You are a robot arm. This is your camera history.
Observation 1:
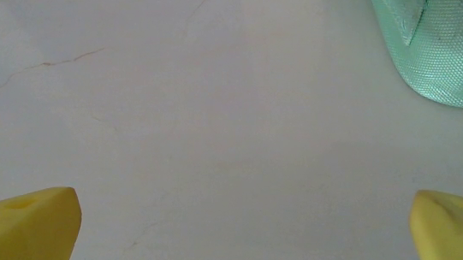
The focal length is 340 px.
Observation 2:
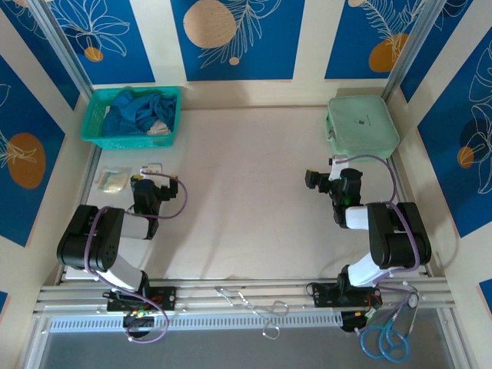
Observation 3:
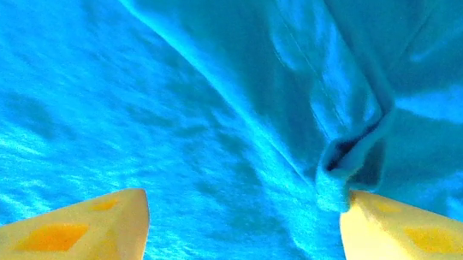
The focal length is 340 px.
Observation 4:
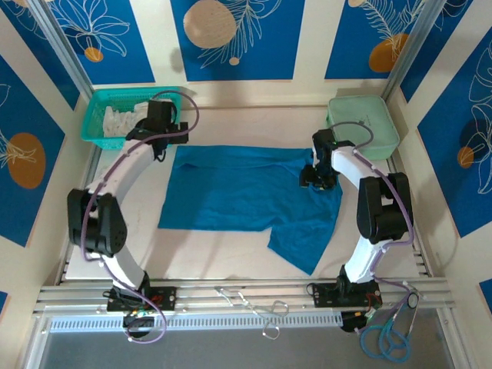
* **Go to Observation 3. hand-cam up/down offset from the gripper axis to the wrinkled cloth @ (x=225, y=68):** 2.9 cm up
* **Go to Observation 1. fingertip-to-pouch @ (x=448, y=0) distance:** 12.5 cm
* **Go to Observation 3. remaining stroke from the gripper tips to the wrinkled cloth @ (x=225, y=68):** 2.9 cm
